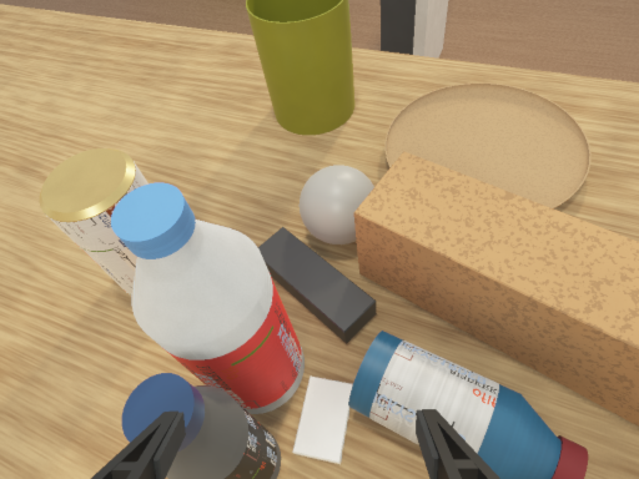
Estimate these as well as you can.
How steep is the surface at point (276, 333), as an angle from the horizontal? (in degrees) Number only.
90
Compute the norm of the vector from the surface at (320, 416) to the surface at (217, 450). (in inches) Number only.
4.5
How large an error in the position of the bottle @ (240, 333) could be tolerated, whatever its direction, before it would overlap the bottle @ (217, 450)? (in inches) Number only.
0.3
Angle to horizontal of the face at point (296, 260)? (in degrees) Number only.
0
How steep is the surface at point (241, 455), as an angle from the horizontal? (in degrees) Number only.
90
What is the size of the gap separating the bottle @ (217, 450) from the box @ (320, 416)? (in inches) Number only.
0.4
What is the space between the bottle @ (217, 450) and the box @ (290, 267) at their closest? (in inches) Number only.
3.2
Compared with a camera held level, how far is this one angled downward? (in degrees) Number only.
55
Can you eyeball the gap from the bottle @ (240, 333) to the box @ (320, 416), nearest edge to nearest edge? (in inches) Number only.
0.3
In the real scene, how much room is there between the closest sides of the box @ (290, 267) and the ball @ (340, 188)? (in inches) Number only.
0.4
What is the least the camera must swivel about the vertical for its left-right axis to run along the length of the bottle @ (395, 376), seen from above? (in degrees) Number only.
29
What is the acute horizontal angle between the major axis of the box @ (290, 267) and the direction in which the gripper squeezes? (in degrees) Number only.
46
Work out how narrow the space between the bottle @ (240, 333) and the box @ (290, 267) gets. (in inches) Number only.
0.9
